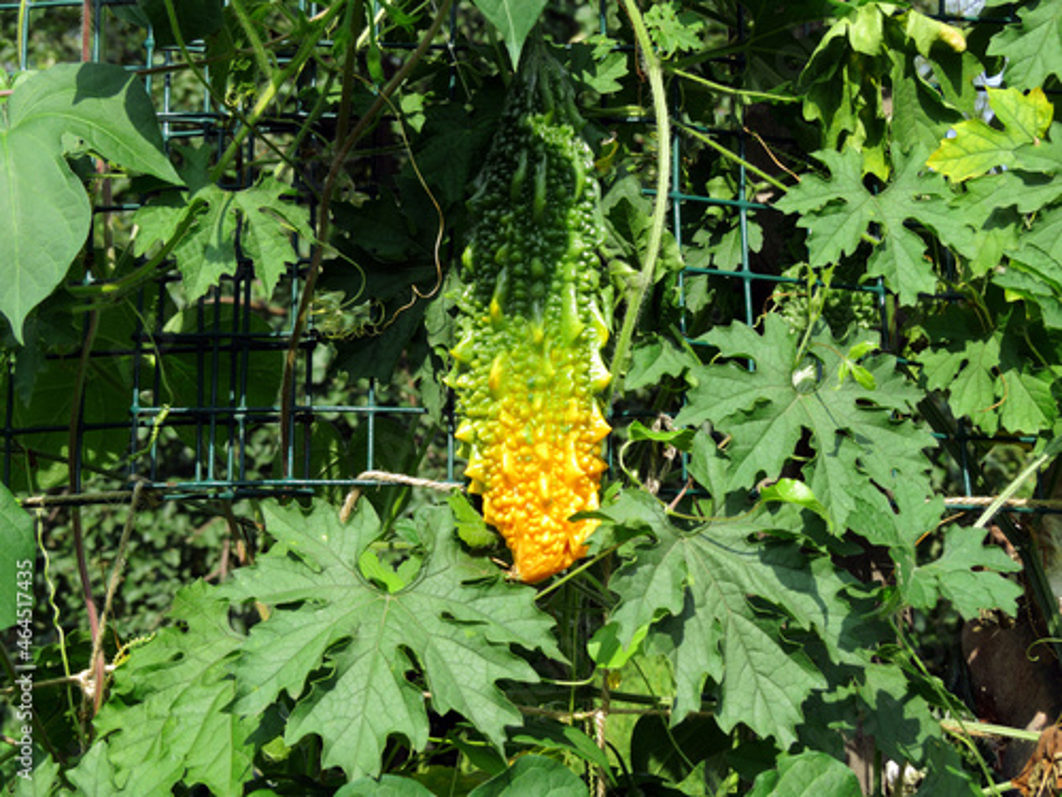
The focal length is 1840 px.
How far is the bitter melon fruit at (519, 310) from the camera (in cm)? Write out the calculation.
Edge pixels: (529, 40), (529, 581)
Real span ~ 19.7 cm
Span in pixels = 581 - 40 = 541 px
Depth = focal length * real span / span in pixels = 1840 * 19.7 / 541 = 67.0 cm
